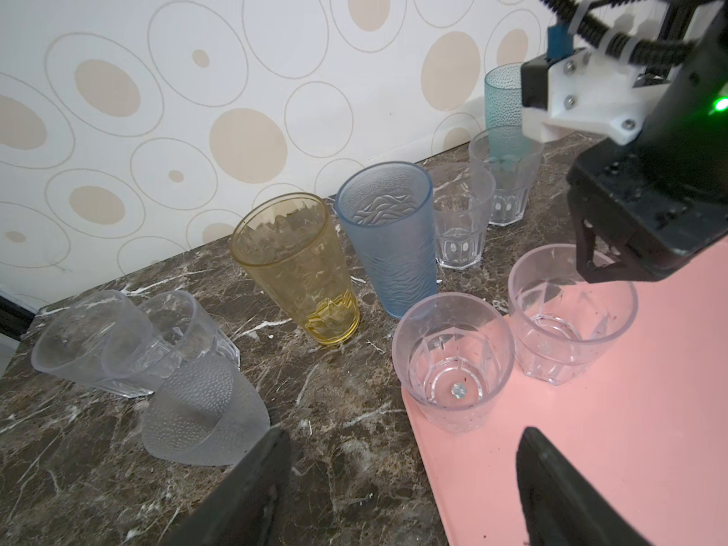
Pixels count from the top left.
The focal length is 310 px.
Input: If this photo were printed on thin paper and viewed from the back against a light, which side would the tray located at (698, 423) be on, left or right?
Output: left
Input: Which half of the frame is the better place to drop a tool that must not touch the part of the tray located at (698, 423), left or right?
Output: left
Input: Nudging the tall amber tumbler sideways with fingers on its left side in the camera's view: away from the gripper or toward the gripper?
Output: toward the gripper
